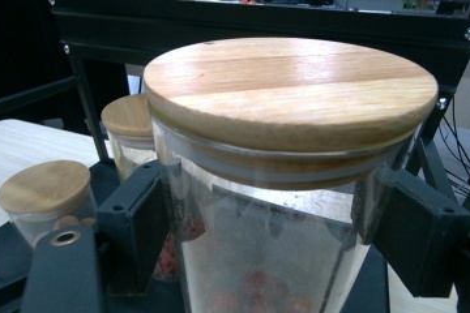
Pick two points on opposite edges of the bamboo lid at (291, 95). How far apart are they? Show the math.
Actual size ≈ 5.5 cm
Opposite edges: (148, 95), (436, 95)
Size in the image = 436 − 148 = 288 px
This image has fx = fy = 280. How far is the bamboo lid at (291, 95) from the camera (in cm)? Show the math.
Distance from the camera = focal length × actual size / size in the image = 280 × 5.5 / 288 = 5.3 cm
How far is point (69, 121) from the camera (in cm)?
149.0
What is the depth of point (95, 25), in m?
0.297
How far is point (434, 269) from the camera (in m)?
0.071
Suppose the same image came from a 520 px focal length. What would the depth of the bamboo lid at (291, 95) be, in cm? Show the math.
Distance from the camera = focal length × actual size / size in the image = 520 × 5.5 / 288 = 9.9 cm
